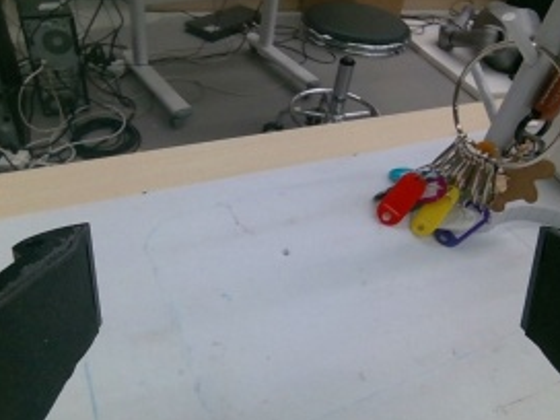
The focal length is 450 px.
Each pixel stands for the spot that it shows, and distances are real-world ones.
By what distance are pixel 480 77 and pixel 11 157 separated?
1305 mm

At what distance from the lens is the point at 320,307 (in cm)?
29.1

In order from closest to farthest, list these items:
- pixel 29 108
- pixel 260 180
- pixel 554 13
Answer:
pixel 554 13 < pixel 260 180 < pixel 29 108

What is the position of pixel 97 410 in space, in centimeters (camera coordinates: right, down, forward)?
(-9.4, 10.4, 22.5)

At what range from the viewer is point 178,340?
0.855 ft

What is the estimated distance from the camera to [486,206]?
0.352 m

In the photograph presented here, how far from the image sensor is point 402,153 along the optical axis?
44.2 centimetres

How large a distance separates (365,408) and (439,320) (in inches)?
3.39

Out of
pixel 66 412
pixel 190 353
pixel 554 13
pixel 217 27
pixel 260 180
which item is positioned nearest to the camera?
pixel 66 412

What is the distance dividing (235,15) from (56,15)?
1.076 m

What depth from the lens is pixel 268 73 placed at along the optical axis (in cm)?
191.8

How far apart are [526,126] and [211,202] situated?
9.17 inches

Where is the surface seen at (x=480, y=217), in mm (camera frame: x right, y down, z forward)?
(158, 6, 356)

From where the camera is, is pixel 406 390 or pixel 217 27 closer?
pixel 406 390

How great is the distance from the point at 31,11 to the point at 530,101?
146.5 cm

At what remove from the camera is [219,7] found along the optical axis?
227.8 cm

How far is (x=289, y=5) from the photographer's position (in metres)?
2.493

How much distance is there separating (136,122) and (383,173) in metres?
1.292

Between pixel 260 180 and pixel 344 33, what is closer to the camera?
pixel 260 180

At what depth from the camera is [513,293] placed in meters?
0.324

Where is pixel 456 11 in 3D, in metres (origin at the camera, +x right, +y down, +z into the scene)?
(1.058, -1.197, 2.738)

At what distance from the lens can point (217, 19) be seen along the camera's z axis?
218.6 cm

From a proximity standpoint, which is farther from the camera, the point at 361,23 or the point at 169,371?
the point at 361,23
